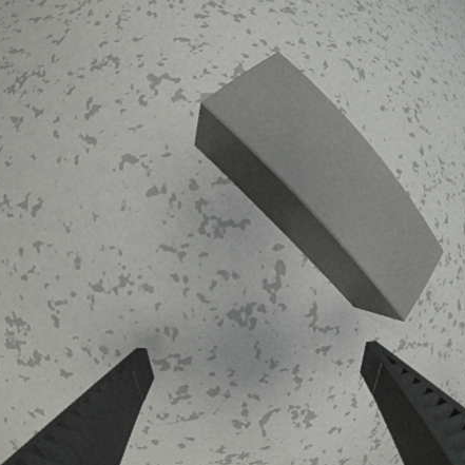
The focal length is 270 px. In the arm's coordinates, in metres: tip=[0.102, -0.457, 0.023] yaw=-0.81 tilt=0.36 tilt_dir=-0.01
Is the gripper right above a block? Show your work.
Block: pixel (320, 185)
Where the gripper would land: (240, 342)
Error right in the image ≈ 0.024 m
Error up in the image ≈ 0.071 m
Image right, in the arm's axes = (cos(yaw), sin(yaw)) = (cos(-0.81), sin(-0.81)) = (0.689, -0.724)
Image up, in the arm's axes = (-sin(yaw), cos(yaw)) = (0.724, 0.689)
Move = error right × image right + error up × image up = 0.024 × (0.689, -0.724) + 0.071 × (0.724, 0.689) = (0.068, 0.032) m
Goal = tip + move = (0.102, -0.457) + (0.068, 0.032) = (0.170, -0.425) m
Length of the move = √(0.068² + 0.032²) = 0.075 m
Lined up (within 0.02 m)? 0.075 ≥ 0.02, so no
